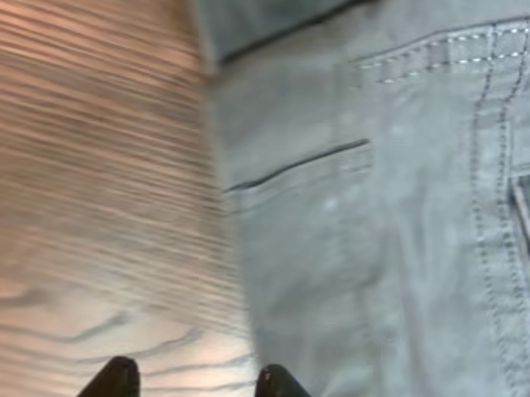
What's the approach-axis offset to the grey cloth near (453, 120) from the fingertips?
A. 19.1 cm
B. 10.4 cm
B
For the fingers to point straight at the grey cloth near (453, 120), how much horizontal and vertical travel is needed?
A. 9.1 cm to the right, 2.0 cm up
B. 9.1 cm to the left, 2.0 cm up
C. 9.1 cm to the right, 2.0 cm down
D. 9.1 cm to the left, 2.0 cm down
A
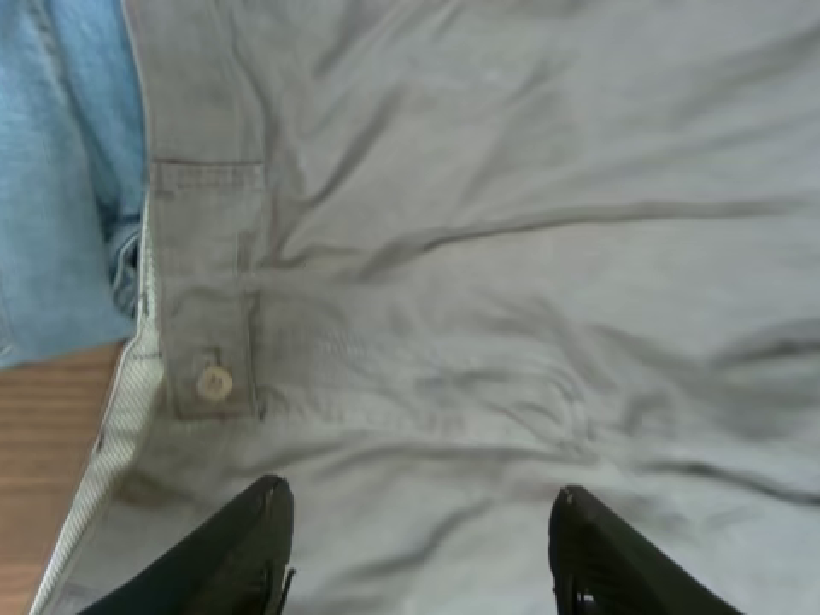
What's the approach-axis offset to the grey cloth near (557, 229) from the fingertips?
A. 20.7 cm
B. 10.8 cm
A
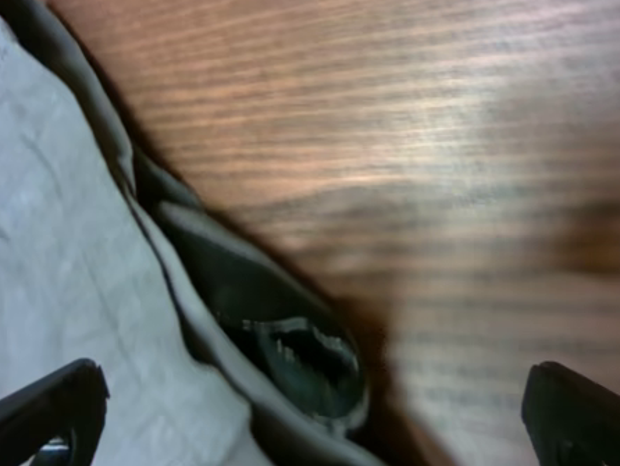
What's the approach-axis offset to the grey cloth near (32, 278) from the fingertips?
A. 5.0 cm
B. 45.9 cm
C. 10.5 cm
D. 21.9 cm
C
